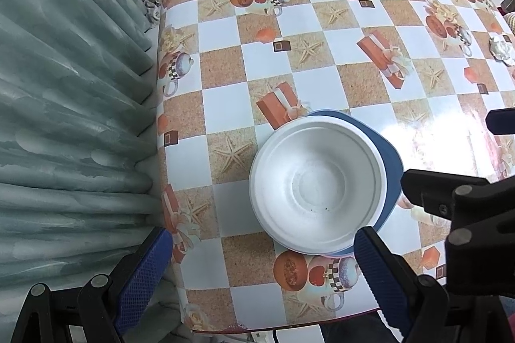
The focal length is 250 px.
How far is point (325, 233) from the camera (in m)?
0.239
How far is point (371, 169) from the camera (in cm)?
22.8
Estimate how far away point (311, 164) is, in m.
0.265
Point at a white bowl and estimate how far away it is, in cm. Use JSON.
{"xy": [317, 184], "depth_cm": 26.4}
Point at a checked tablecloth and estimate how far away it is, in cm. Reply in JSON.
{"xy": [308, 30], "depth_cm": 33.6}
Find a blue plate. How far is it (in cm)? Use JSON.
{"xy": [386, 153], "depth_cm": 24.0}
